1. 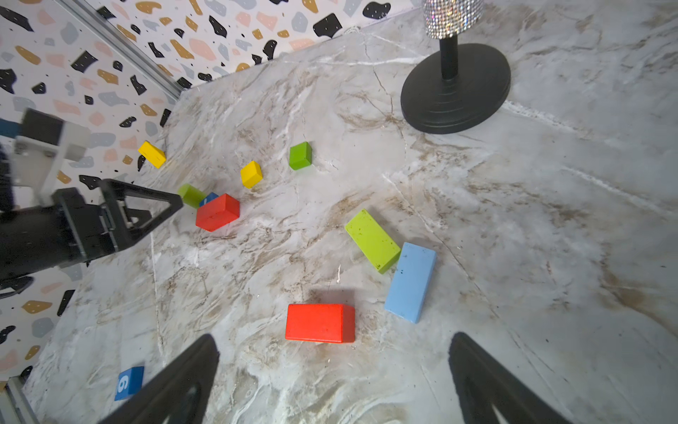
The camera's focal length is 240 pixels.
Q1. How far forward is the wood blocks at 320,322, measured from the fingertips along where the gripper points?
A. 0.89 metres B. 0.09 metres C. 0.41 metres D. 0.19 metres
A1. B

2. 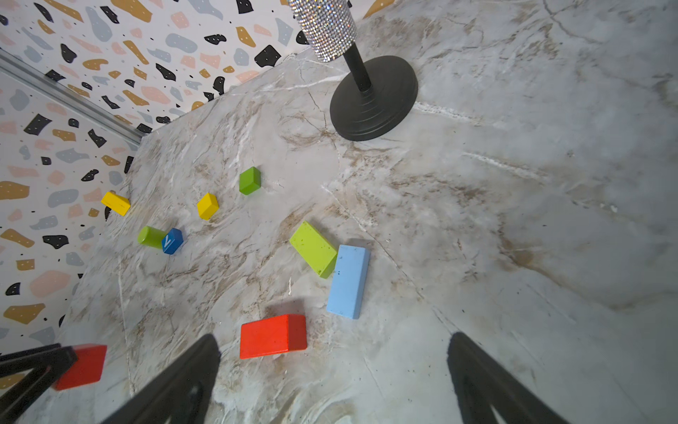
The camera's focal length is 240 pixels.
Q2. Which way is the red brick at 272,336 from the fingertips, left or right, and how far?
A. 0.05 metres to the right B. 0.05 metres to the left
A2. B

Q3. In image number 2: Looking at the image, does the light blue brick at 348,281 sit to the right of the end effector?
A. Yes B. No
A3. A

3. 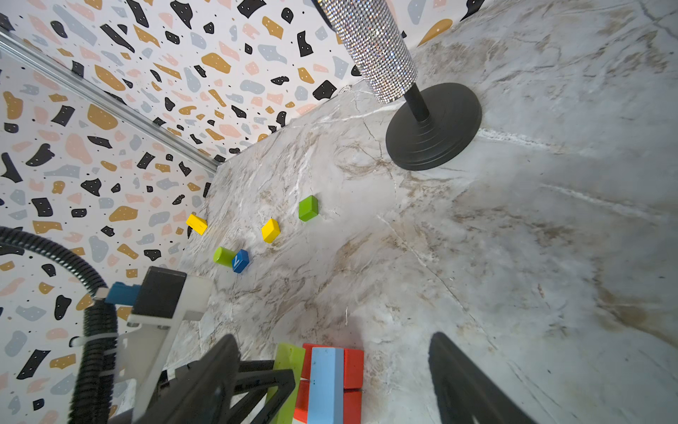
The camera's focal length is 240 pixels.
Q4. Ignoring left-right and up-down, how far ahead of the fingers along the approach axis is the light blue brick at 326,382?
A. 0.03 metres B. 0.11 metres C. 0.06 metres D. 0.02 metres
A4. C

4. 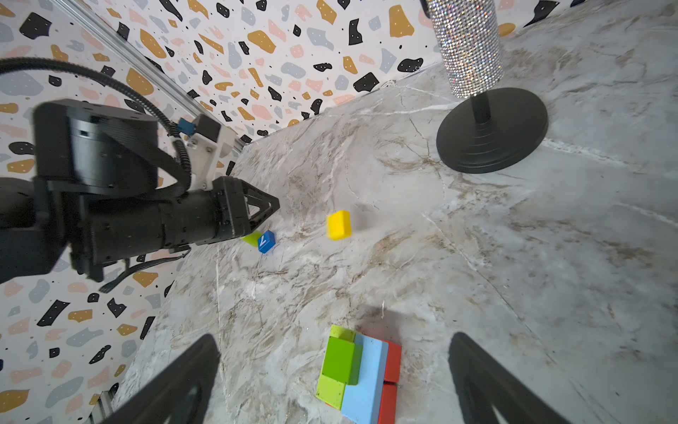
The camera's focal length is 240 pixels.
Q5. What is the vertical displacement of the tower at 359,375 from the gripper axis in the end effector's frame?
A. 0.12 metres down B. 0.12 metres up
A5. A

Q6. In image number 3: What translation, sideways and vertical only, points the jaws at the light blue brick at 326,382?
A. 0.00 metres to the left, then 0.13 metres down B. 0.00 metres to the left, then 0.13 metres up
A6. A

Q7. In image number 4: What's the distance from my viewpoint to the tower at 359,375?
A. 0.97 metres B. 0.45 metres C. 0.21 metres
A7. C

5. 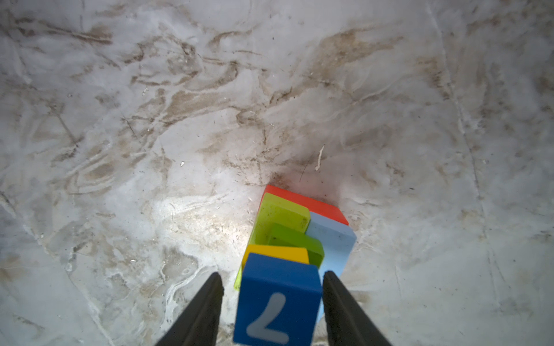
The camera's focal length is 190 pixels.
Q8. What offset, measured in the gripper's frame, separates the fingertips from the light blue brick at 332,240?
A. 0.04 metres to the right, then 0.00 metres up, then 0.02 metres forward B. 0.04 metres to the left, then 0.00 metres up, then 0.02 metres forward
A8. A

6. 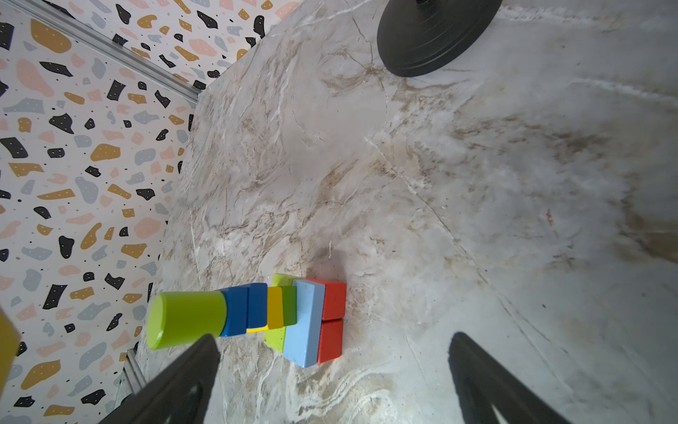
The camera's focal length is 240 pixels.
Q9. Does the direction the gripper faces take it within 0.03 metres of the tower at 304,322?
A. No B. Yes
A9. A

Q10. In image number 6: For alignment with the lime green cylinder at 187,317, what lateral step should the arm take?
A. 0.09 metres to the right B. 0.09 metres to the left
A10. B

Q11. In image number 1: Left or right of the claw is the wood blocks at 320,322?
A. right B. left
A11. B

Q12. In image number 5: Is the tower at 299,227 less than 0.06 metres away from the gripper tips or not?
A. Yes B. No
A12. A

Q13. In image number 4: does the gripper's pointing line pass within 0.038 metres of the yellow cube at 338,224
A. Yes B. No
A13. B

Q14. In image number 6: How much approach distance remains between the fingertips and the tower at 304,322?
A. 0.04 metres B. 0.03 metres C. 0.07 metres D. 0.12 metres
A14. C

